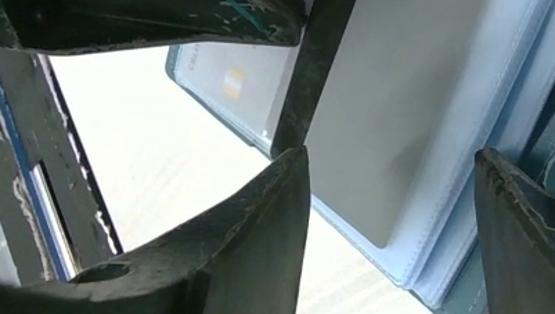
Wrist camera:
So how far away from us is the spot at pixel column 471, row 287 in this picture?
1) 6 in
2) 12 in
-> 1
Depth to the spot at pixel column 511, row 122, please.
1) 5 in
2) 8 in
3) 13 in
4) 4 in
-> 1
I'd like to know how much farther the spot at pixel column 332, row 163 is than the spot at pixel column 209, row 255 from where the camera is.
1) 9 in
2) 4 in
3) 14 in
4) 6 in
-> 2
